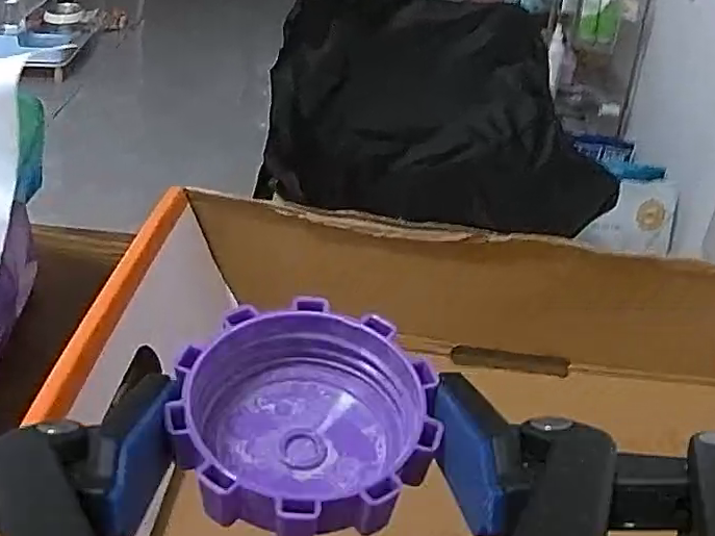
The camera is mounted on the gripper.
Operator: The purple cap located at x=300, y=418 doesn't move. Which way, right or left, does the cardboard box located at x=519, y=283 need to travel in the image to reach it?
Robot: Left
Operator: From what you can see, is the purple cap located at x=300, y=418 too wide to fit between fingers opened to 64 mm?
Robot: No
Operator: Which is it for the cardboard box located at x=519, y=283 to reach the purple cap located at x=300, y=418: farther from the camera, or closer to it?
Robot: Closer
